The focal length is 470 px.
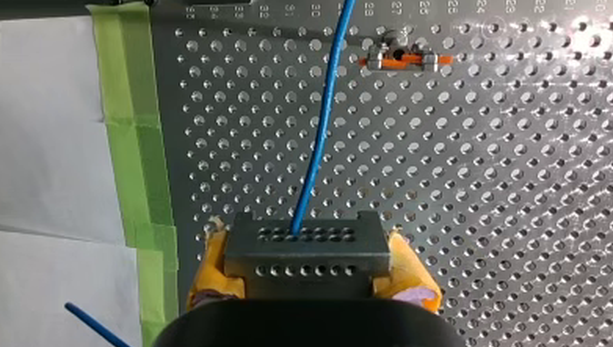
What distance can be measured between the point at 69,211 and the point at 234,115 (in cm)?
19.3

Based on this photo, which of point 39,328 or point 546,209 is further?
point 39,328

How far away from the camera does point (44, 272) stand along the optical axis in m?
0.48

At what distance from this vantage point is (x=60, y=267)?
0.47 m

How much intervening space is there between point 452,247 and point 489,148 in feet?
0.29

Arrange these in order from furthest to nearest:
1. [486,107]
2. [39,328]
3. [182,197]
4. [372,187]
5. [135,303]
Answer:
[39,328]
[135,303]
[182,197]
[372,187]
[486,107]

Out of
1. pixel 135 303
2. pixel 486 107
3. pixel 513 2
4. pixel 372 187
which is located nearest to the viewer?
pixel 513 2

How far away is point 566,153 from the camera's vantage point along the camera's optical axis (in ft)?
1.21

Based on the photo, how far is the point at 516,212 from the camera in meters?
0.39

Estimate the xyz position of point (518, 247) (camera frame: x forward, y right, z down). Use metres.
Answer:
(0.397, 0.177, 0.062)

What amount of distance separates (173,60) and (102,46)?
0.06 metres

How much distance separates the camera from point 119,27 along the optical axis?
1.270 feet

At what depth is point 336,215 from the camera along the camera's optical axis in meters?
0.41

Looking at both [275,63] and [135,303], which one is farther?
[135,303]

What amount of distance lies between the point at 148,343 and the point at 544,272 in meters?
0.38

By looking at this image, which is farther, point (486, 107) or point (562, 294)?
point (562, 294)

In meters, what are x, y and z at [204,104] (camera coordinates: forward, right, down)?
(0.396, -0.086, -0.058)

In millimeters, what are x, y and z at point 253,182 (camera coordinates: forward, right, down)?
(412, -47, 8)

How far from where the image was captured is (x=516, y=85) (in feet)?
1.19

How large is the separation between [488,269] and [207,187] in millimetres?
255

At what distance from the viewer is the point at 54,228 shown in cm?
45.8

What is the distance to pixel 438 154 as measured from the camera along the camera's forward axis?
38.2 centimetres

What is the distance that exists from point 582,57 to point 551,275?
0.583ft
